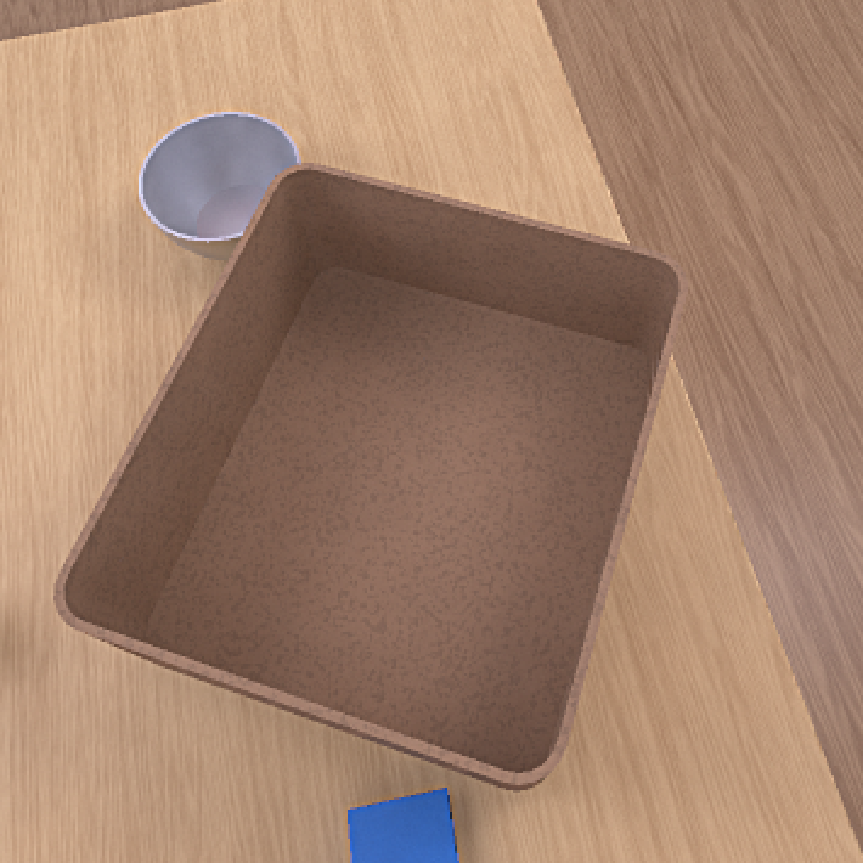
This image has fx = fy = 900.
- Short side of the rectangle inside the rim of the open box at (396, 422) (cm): 23.0
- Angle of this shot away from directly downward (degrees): 23
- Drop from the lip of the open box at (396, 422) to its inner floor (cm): 10.3
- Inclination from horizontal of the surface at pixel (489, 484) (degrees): 0
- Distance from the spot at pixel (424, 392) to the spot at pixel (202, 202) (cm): 21.7
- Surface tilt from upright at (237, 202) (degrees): 90
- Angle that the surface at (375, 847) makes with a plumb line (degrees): 80
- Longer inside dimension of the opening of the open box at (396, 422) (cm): 26.3
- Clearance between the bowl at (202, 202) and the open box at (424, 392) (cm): 1.7
